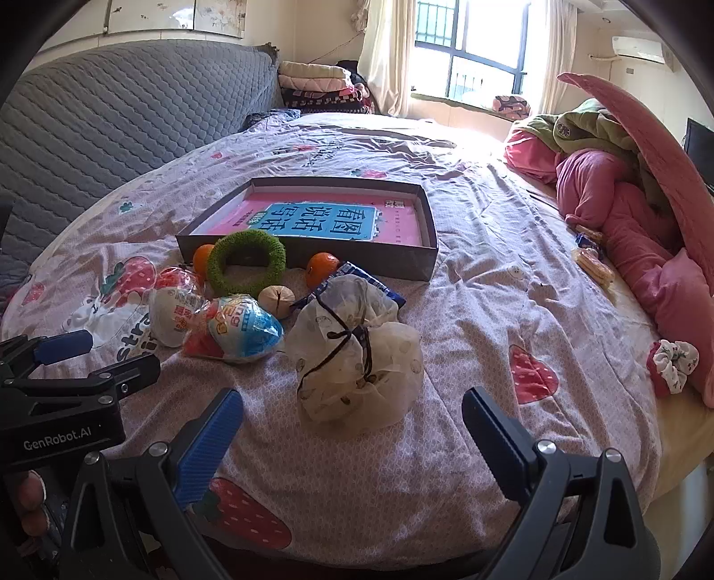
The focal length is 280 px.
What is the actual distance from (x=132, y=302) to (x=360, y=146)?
27.84 inches

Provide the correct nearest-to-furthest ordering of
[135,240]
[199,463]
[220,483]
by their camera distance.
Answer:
[199,463], [220,483], [135,240]

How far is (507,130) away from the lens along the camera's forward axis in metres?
2.111

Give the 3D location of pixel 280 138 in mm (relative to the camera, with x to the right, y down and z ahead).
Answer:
(-241, -570, 743)

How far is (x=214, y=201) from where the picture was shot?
41.8cm

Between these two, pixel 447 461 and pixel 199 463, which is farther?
pixel 447 461

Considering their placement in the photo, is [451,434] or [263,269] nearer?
[451,434]

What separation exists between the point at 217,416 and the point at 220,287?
6.80 inches

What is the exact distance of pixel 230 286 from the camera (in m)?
0.232

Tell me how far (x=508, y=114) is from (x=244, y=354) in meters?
3.242

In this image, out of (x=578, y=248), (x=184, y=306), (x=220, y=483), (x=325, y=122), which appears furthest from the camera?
(x=325, y=122)

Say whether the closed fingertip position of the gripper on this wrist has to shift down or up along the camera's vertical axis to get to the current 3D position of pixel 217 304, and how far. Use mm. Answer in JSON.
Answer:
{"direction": "up", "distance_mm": 42}

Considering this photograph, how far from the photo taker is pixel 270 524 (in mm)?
123

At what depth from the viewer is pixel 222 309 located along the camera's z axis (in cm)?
17.8

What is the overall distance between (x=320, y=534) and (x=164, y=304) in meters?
0.201

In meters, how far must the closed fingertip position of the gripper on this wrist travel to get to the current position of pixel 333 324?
0.045

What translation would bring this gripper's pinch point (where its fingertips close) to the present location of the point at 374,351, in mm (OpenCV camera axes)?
(10, -14, 25)

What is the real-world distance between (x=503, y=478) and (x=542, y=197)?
800 mm

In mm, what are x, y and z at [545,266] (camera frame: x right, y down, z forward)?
(273, -66, 317)

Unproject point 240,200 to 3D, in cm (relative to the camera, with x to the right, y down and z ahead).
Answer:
(-19.3, -19.0, 41.1)

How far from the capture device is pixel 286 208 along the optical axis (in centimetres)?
39.0

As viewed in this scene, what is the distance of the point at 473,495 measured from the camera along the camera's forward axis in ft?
0.434

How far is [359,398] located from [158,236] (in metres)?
0.411

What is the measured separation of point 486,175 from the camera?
0.594m

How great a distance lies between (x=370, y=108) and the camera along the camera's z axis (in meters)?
1.771

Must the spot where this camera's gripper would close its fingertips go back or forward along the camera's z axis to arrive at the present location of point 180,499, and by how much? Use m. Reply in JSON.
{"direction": "back", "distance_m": 0.079}
